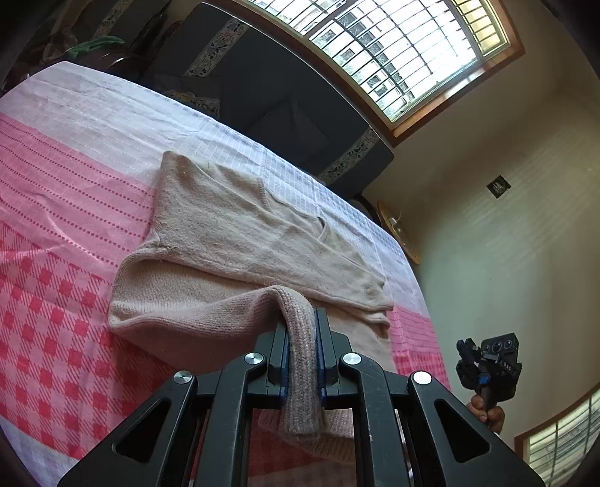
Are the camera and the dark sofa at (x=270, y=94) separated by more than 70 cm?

yes

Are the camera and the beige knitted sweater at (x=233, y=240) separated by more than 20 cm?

yes

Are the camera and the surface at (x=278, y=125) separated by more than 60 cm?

yes

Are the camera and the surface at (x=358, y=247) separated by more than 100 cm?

no

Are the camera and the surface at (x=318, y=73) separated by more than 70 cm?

yes

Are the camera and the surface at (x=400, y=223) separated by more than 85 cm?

yes

